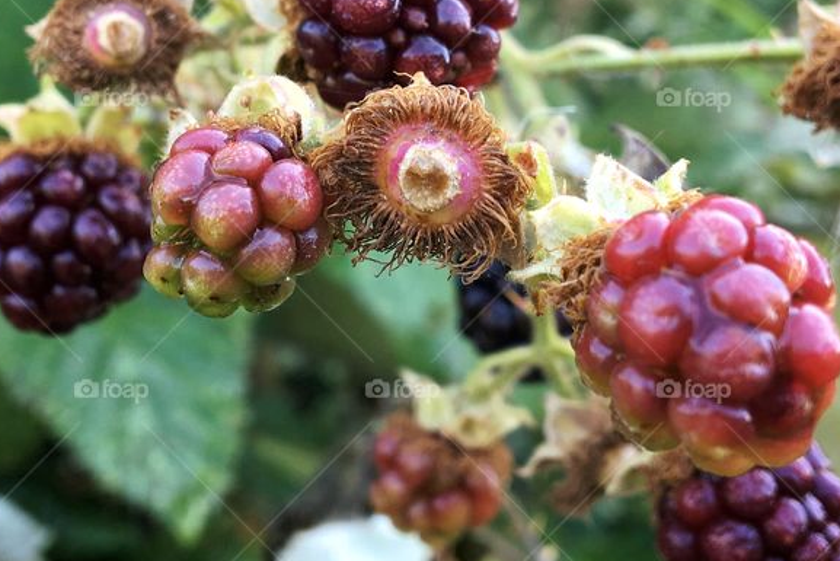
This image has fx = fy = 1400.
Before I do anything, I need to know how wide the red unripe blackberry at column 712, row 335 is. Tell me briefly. 1.6 centimetres, roughly.
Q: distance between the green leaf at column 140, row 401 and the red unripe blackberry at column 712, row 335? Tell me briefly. ~7.2 centimetres
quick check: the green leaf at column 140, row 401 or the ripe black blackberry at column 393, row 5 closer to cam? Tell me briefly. Going with the ripe black blackberry.
